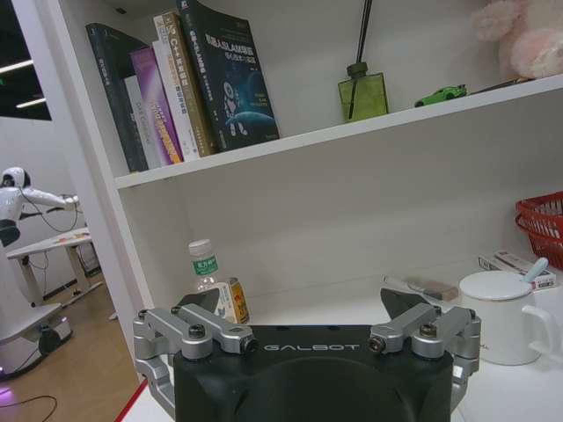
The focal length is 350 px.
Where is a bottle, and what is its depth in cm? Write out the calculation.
Pixel: (362, 92)
Endpoints: (339, 94), (384, 87)
Span in pixels = √((384 − 339)² + (94 − 87)²) = 46 px
Physical span ≈ 8.7 cm
Distance = focal length × physical span ÷ span in pixels = 350 × 8.7 ÷ 46 = 66.2 cm
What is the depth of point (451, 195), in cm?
73.3
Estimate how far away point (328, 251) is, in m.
0.788
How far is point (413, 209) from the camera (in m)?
0.748
